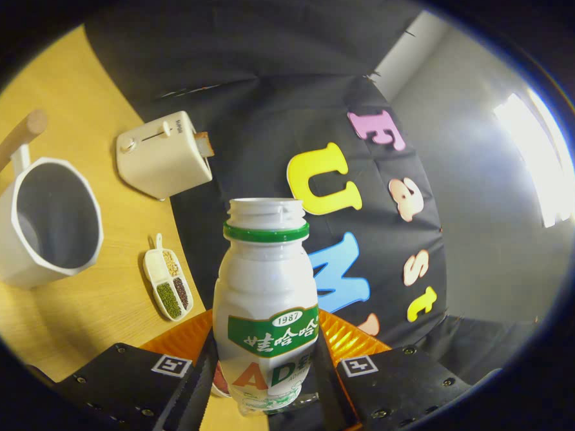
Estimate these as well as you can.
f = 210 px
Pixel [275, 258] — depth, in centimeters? approx. 8.6 centimeters
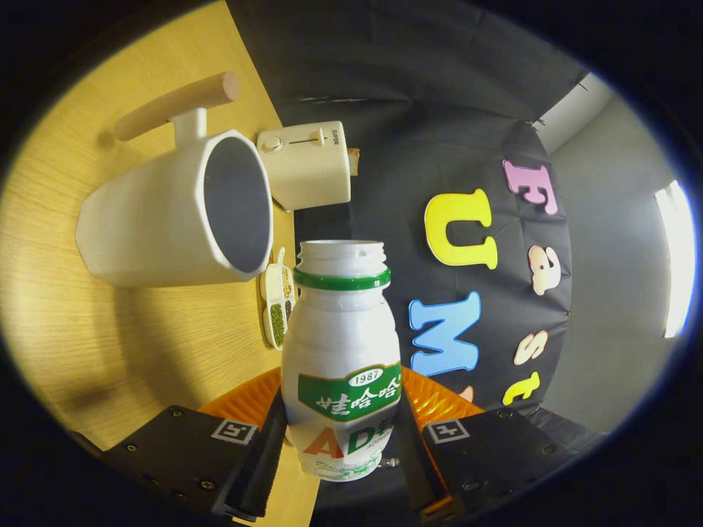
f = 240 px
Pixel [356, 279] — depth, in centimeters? approx. 8.5 centimeters
